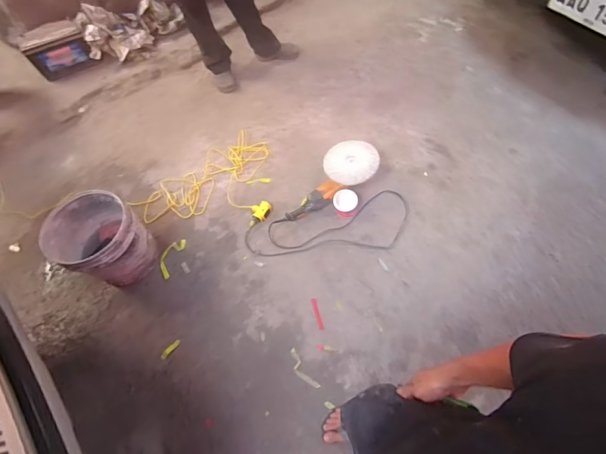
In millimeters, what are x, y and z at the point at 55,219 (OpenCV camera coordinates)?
(-884, -33, 1482)

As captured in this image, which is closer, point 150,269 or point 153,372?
point 153,372

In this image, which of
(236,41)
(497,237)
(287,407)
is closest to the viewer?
(287,407)

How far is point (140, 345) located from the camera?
1530mm

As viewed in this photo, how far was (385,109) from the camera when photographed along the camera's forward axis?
1881 millimetres

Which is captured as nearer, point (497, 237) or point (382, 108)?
point (497, 237)

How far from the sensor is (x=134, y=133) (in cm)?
197.2

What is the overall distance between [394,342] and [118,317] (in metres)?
1.060

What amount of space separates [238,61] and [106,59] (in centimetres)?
71.4

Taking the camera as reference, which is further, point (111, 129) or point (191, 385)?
point (111, 129)

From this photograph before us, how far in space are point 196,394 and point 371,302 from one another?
0.714 meters

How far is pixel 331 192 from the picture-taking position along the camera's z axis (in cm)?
165.4

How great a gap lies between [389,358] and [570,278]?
81.0 centimetres

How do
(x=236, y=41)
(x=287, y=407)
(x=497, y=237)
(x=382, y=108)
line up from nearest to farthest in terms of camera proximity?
1. (x=287, y=407)
2. (x=497, y=237)
3. (x=382, y=108)
4. (x=236, y=41)

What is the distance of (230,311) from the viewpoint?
1575 mm

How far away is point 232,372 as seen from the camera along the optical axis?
1.459 meters

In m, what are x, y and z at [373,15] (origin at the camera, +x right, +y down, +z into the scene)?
(0.465, -1.372, 2.319)

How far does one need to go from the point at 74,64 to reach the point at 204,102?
0.741 meters

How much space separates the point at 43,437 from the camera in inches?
36.91

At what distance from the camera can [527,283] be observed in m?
1.431

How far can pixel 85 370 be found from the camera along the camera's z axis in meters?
1.505

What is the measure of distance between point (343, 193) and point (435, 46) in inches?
47.62

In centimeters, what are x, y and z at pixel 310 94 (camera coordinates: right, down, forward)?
(5.1, -71.9, 200.2)
